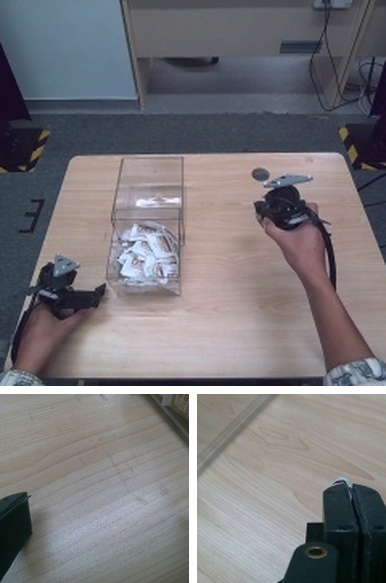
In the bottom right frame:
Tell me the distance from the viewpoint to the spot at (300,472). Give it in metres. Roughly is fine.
0.27 m

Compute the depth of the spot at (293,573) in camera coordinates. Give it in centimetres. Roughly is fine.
6 cm

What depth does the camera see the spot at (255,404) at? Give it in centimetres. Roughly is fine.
32 cm

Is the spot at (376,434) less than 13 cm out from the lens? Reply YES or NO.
NO

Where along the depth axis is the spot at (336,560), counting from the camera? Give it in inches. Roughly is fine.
3 in

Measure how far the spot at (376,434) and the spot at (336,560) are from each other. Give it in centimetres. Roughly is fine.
24 cm

